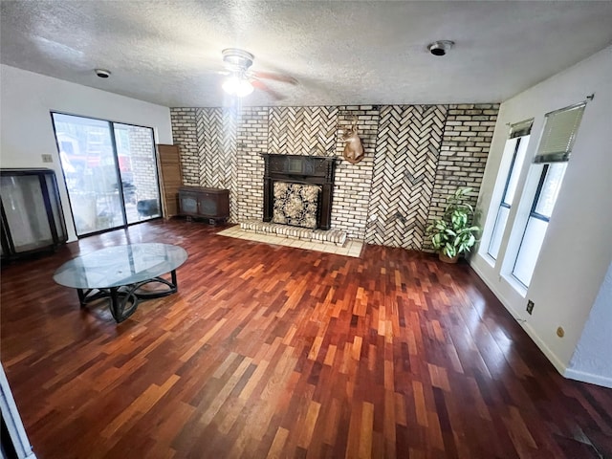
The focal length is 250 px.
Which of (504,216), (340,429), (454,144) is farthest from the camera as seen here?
(454,144)

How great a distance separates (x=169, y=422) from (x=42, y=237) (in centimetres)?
357

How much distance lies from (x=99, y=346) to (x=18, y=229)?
258 cm

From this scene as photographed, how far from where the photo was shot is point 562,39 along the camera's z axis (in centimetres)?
174

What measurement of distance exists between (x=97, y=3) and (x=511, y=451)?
3586 mm

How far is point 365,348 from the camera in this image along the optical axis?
2.00 meters

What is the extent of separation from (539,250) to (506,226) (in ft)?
2.33

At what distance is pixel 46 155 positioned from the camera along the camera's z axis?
349cm

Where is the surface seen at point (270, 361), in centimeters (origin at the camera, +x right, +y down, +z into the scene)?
(-26, 98, 182)

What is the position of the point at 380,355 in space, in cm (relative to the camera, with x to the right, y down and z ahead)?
(58, 99, 194)

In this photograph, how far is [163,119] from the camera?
516cm

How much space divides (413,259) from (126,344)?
374 centimetres

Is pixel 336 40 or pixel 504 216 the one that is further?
pixel 504 216

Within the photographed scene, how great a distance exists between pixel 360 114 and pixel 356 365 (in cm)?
382

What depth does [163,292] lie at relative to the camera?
2570 millimetres

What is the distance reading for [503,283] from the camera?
2.84 m

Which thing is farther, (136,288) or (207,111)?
(207,111)

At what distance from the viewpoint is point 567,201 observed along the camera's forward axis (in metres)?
2.01

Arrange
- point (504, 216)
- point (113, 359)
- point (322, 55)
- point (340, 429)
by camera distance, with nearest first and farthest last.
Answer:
point (340, 429)
point (113, 359)
point (322, 55)
point (504, 216)

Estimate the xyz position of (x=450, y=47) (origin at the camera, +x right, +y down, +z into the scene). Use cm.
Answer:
(112, -141, 191)

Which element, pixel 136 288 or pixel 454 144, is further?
pixel 454 144

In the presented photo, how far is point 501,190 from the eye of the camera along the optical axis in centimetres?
337

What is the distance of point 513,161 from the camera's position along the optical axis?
10.6 ft
